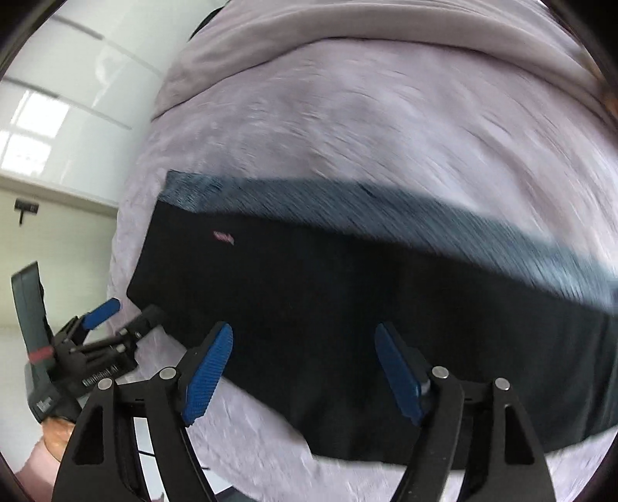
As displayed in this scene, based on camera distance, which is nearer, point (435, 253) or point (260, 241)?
point (435, 253)

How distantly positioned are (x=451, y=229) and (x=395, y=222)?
44mm

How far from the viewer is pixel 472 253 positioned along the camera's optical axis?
0.14 meters

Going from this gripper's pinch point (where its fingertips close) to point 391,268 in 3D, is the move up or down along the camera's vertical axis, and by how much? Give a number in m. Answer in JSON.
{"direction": "up", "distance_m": 0.032}

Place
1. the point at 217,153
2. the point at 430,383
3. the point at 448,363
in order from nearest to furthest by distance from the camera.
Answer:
the point at 430,383 → the point at 448,363 → the point at 217,153

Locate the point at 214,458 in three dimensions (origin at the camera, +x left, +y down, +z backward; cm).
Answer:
(11.9, 25.7, -21.7)

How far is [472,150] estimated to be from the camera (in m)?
0.15

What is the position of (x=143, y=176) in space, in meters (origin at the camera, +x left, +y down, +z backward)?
(0.304, -0.164, -0.352)

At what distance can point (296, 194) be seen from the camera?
202 millimetres

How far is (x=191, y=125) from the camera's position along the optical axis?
29.7cm

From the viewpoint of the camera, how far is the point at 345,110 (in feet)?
0.61

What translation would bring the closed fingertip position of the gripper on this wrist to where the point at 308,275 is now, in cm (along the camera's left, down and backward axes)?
(-0.1, -2.6, -5.9)

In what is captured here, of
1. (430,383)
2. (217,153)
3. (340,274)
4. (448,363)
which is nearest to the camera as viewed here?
(430,383)

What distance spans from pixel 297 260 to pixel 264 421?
0.17m

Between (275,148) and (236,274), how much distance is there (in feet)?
0.42

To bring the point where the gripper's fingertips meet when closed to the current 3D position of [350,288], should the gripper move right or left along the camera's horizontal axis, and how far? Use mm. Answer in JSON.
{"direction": "right", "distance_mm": 32}

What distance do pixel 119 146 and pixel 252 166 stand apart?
1.29m

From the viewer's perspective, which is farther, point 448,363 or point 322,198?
point 322,198

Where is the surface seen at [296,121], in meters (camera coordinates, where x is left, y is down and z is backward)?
(0.009, -0.140, -0.205)

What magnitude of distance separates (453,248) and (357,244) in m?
0.07

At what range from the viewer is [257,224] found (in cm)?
21.7

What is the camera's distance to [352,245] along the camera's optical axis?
0.585ft

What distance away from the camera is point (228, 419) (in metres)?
0.22

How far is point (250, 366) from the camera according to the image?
190 millimetres

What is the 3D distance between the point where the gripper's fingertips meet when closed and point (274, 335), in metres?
0.07

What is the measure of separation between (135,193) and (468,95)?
532 mm
